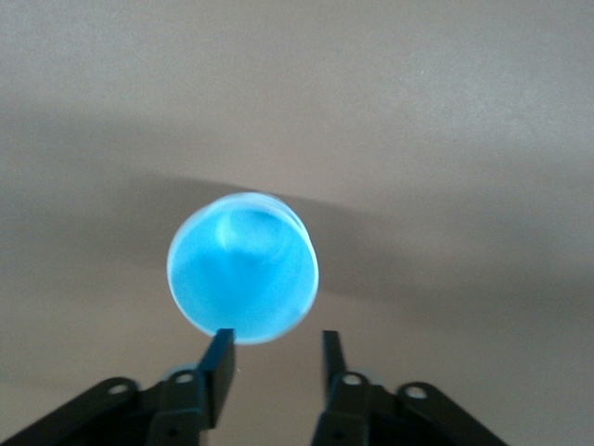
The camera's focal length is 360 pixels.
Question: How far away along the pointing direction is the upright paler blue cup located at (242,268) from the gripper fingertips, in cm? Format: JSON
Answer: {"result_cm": 11.4}

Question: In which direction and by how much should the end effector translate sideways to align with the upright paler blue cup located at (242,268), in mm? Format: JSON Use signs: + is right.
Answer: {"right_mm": -34}

